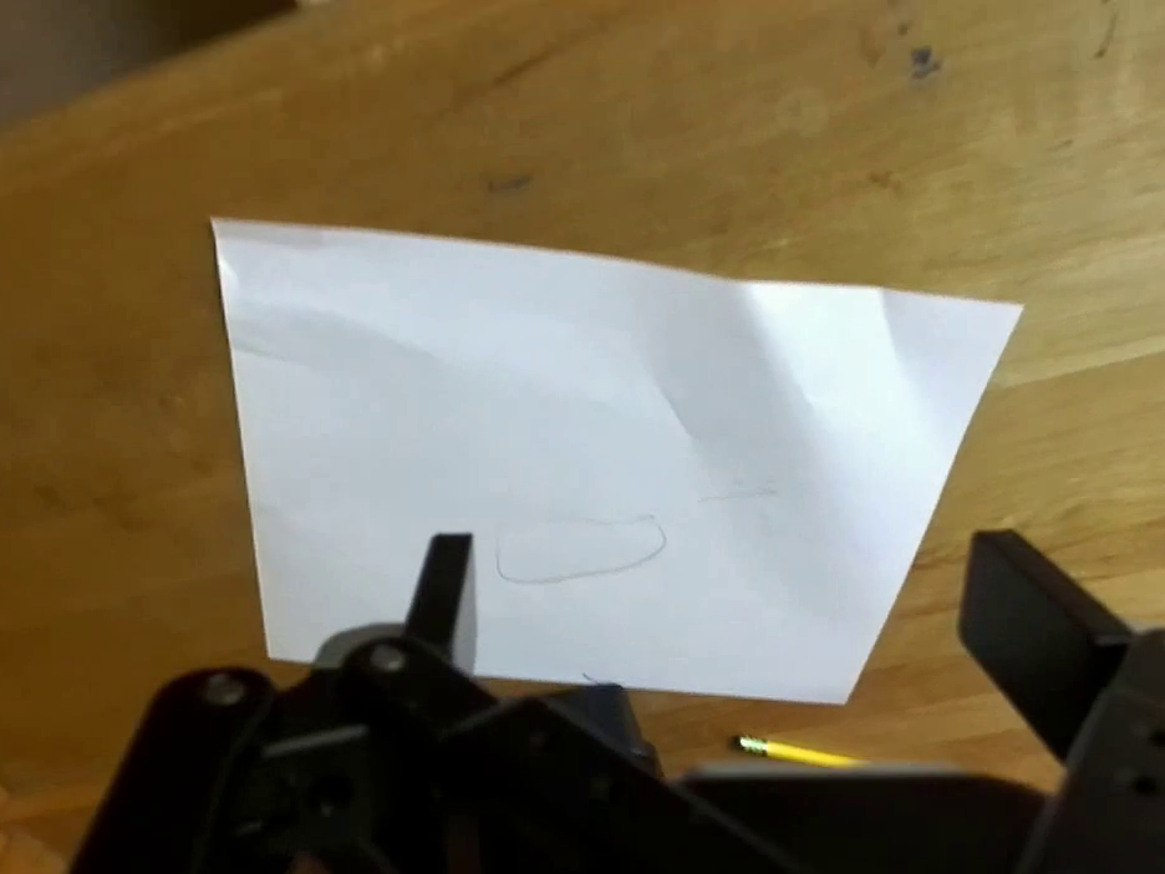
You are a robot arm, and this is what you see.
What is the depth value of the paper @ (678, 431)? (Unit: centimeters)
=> Approximately 35.1 centimeters
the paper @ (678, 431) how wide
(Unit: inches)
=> Approximately 10.9 inches
